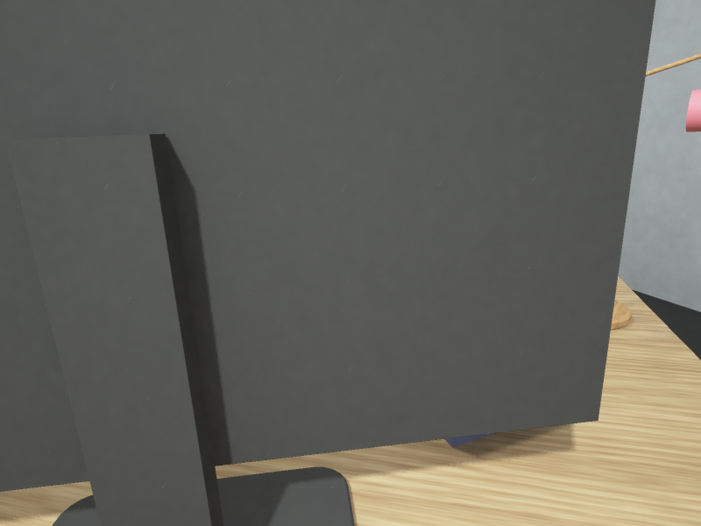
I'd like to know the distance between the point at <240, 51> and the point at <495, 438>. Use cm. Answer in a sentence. The point at <495, 438> lies at a distance from the point at <240, 51> of about 38.1 centimetres.
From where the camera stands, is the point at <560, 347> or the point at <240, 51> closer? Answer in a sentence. Of the two, the point at <560, 347> and the point at <240, 51>, the one nearest the camera is the point at <240, 51>.
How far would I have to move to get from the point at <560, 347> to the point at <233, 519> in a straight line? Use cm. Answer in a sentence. The estimated distance from the point at <233, 519> to the point at <560, 347> is 25.8 centimetres.
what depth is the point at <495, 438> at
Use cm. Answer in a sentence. Along the camera's viewing axis, the point at <495, 438> is 41.6 centimetres out.
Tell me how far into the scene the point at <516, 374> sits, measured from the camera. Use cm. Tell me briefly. The scene depth at the point at <516, 374> is 27.2 centimetres.
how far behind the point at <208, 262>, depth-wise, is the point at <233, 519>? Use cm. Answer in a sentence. In this image, the point at <233, 519> is behind the point at <208, 262> by roughly 9.8 centimetres.
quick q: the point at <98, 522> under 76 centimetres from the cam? Yes
